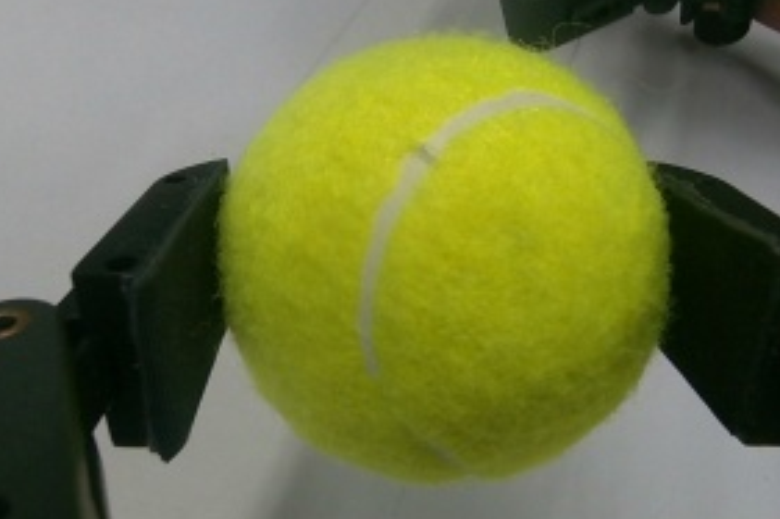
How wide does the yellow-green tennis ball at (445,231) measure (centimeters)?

6.8

